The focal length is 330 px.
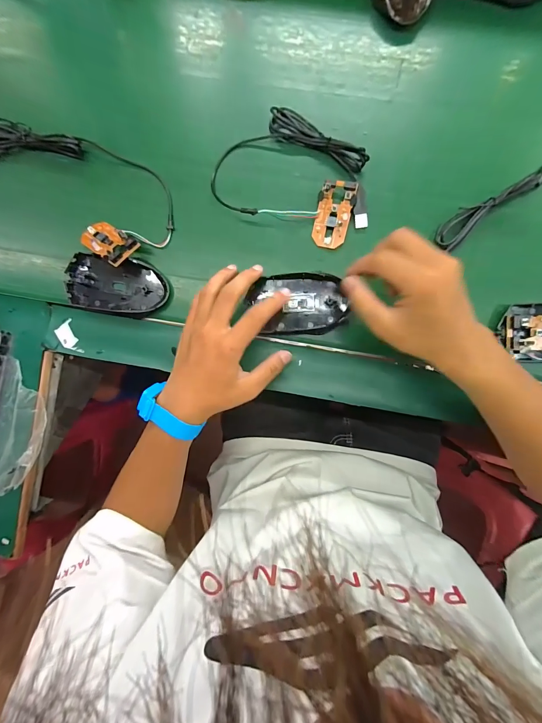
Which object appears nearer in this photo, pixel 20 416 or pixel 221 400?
pixel 221 400

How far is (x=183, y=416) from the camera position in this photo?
0.310m

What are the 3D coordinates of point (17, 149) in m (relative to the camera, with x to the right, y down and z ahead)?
(-0.297, -0.248, 0.380)

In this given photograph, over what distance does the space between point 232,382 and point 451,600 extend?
0.292 m

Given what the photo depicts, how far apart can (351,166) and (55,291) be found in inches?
13.76

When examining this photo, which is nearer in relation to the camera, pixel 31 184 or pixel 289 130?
pixel 289 130

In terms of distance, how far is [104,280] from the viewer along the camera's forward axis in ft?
1.207

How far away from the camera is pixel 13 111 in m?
0.540

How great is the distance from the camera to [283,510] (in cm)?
43.4

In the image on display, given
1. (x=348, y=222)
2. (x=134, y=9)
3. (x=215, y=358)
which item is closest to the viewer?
(x=215, y=358)

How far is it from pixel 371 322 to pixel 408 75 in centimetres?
28.7

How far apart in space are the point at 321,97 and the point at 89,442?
99.8cm

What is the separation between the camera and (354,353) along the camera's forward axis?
35.9 centimetres

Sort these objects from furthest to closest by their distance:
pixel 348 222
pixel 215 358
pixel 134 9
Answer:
pixel 134 9 → pixel 348 222 → pixel 215 358

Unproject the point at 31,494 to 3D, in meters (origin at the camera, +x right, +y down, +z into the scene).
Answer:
(-0.284, 0.158, 0.384)

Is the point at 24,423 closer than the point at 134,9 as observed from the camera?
Yes

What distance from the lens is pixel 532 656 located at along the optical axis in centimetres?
23.5

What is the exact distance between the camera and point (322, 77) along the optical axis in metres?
0.354

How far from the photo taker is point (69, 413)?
467 mm

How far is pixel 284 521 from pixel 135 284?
0.343 meters

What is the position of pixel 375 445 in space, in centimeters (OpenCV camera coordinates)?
(17.7, 14.2, 54.9)

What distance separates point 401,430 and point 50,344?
501mm

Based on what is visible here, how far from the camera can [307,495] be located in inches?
17.33
